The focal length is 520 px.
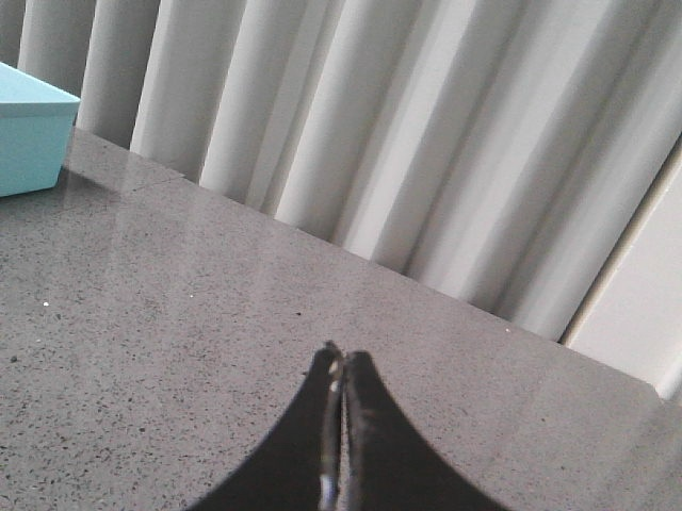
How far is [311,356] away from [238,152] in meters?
0.376

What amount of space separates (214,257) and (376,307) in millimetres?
187

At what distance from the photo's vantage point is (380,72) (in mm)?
671

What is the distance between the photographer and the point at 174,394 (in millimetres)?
362

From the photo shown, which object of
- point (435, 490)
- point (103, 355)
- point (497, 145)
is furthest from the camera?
point (497, 145)

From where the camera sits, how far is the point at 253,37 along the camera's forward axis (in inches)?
26.57

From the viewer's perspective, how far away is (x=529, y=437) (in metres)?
0.463

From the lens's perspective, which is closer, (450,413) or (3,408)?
(3,408)

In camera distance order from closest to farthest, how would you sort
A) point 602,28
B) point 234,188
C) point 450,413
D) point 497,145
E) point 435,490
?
1. point 435,490
2. point 450,413
3. point 602,28
4. point 497,145
5. point 234,188

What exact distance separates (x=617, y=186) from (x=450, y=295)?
240 millimetres

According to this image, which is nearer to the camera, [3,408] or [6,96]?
[3,408]

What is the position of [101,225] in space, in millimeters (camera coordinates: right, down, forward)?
(-251, -20, 541)

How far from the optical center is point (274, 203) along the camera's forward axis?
0.757 m

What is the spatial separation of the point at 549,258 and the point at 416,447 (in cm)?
64.7

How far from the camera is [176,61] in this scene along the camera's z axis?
0.717m

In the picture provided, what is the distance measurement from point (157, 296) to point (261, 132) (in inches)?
13.57

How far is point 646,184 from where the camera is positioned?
0.602 metres

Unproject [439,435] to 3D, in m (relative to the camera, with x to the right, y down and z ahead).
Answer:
(0.076, 0.154, 0.420)

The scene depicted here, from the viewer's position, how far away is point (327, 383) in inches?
3.72

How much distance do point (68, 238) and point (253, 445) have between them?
286 mm

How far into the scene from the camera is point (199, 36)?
2.339ft

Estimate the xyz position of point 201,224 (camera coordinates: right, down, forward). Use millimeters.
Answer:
(-172, -24, 627)

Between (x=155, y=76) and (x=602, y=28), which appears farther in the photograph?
(x=155, y=76)
